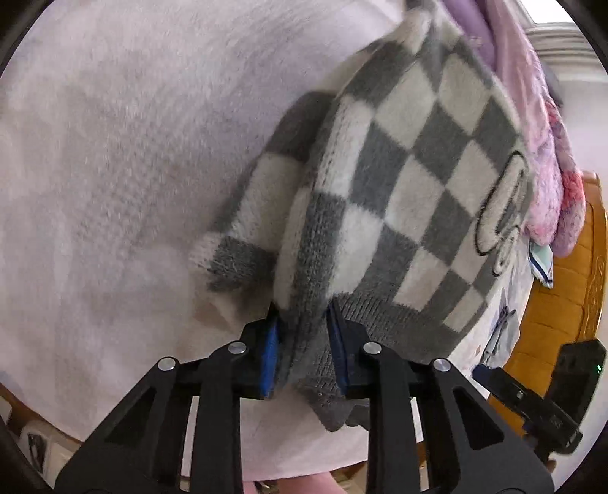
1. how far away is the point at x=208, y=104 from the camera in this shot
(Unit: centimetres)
15.0
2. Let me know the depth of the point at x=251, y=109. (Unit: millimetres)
165
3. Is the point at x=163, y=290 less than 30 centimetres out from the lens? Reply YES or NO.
YES
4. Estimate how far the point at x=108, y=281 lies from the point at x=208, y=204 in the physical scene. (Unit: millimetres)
113
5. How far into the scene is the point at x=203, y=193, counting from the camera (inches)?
6.7
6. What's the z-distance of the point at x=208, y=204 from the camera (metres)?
0.172
